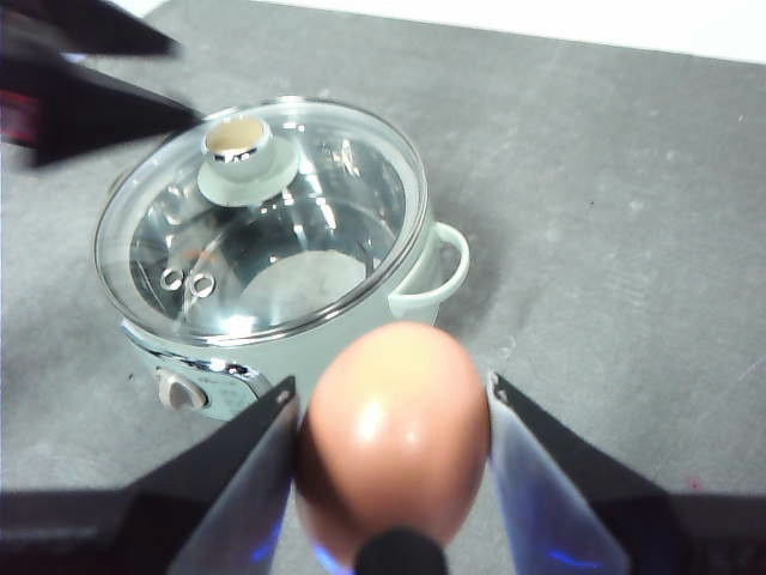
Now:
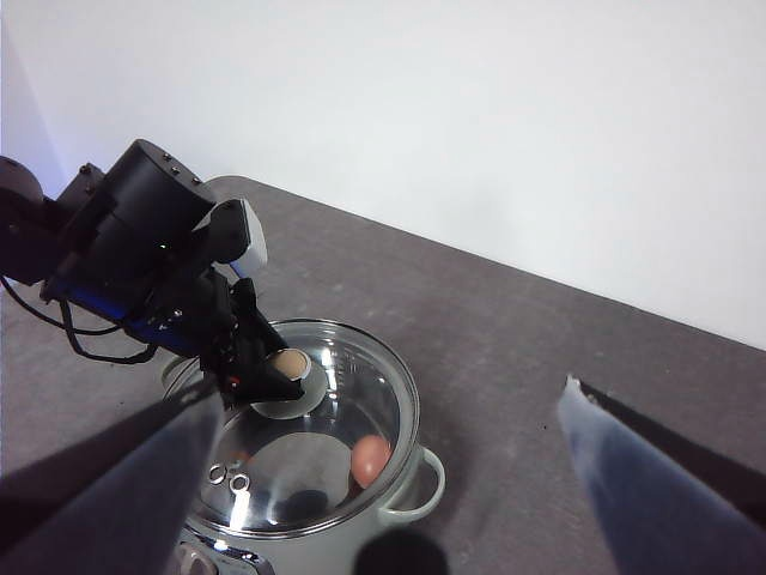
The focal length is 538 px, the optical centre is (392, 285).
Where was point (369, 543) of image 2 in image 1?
hidden
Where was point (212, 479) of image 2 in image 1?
[168, 285]
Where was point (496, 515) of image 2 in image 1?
[539, 304]
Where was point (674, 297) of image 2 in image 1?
[744, 29]
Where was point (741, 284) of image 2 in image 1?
out of view
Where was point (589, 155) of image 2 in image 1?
out of view
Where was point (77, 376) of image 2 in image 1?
[41, 230]
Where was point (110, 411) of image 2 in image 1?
[82, 260]
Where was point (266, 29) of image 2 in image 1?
out of view
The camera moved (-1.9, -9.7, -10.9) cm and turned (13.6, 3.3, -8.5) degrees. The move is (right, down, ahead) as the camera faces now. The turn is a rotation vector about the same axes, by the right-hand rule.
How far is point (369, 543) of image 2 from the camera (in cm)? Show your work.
Same point in image 1: hidden, so can't triangulate
Depth by eye ≈ 45.6 cm
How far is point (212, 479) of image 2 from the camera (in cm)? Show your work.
Same point in image 1: (168, 285)
Lens distortion: small
With the camera's turn undone = (168, 285) rotated by (-13.6, -3.3, 8.5) degrees = (118, 379)
Disparity in y = 379 − 479 = -100 px
Pixels from centre = 379 − 285 = 94 px
Depth = (focal length × move down − pixels from centre × move ahead) / disparity = (538 × (-9.7) − 94 × (-10.9)) / (-100) = (-5218.6 − (-1024.6)) / (-100) = -4194 / (-100) = 41.9 cm
